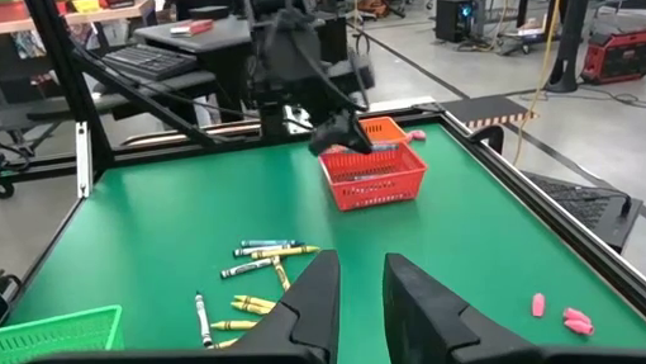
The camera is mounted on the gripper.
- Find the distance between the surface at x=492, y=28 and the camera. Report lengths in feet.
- 15.1 ft.
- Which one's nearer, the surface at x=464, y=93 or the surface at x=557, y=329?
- The surface at x=557, y=329.
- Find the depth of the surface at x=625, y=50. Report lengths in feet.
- 10.9 ft.
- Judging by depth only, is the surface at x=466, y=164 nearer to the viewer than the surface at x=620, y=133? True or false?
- True.
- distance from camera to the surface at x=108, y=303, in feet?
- 1.7 ft.
